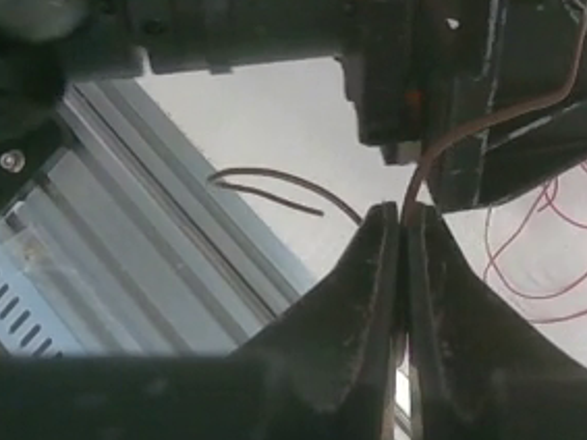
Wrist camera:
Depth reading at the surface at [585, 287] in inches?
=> 16.0 inches
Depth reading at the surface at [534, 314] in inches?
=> 16.3 inches
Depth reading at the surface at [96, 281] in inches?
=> 19.6 inches
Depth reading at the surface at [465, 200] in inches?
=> 8.8 inches
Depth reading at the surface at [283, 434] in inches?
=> 1.5 inches
